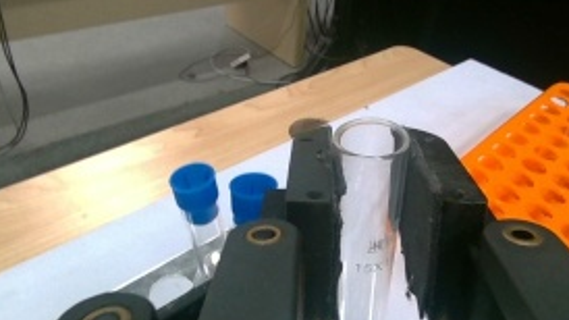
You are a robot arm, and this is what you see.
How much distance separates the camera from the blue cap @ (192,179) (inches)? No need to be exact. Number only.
6
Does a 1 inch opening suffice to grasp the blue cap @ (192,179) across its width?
Yes.
